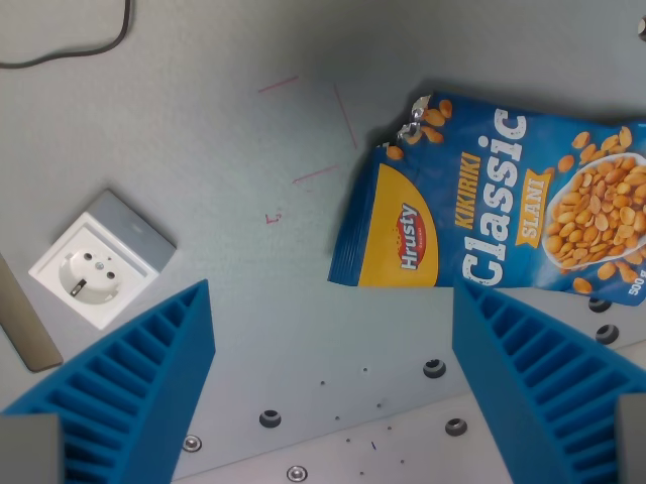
Q1. Find a white wall socket. Give the pixel, then the depth in centimetres.
A1. (96,265), 41.7 cm

Q2. depth from camera for the beige strip
(Unit: centimetres) Tell me briefly.
A2. Looks like 47.0 cm.

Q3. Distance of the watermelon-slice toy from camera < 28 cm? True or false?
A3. I don't see the watermelon-slice toy anywhere in the frame.

